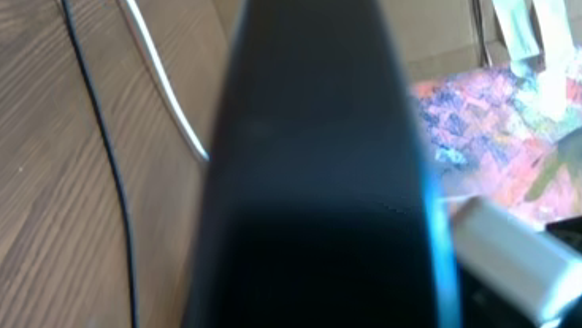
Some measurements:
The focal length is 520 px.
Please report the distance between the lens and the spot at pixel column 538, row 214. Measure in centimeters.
111.9cm
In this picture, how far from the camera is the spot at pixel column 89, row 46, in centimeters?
43.8cm
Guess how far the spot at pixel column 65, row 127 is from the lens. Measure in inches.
15.0in
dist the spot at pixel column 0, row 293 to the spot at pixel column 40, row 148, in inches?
4.0in
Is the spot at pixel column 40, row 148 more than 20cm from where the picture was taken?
Yes
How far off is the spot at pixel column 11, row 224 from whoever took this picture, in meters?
0.311m
